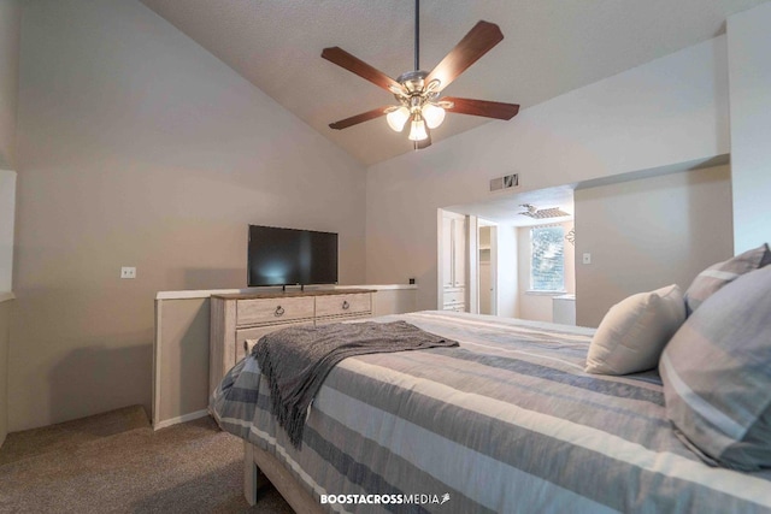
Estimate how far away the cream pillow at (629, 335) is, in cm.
95.3
